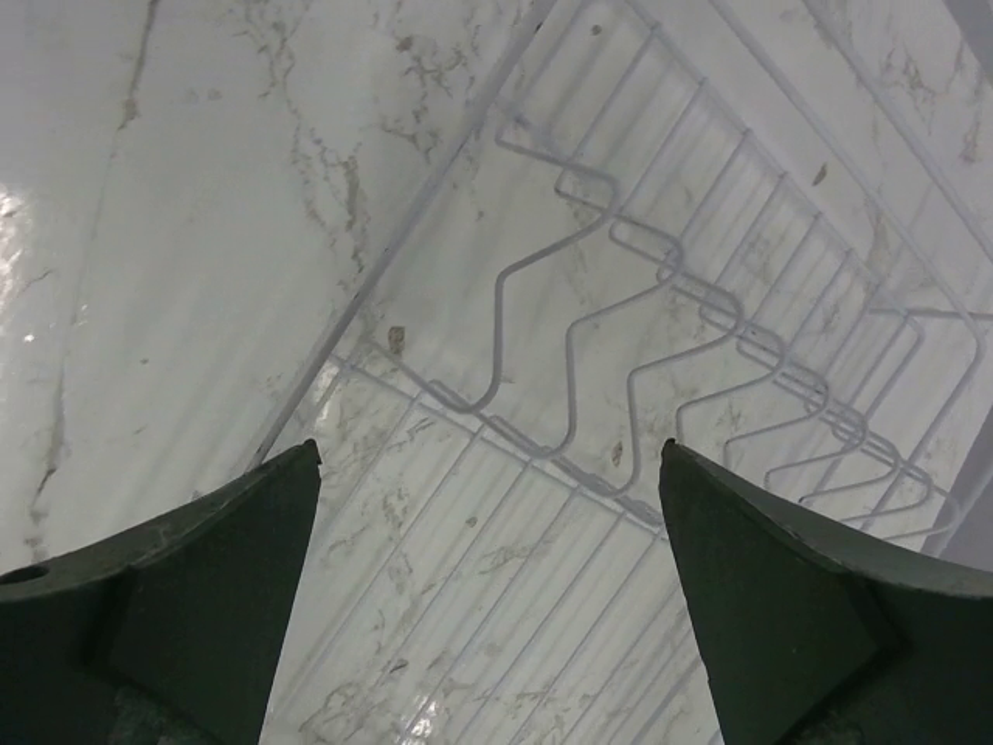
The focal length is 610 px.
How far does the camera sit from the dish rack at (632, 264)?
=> The dish rack sits about 11.0 inches away.
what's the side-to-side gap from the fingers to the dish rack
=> For the dish rack: 2.6 inches right.
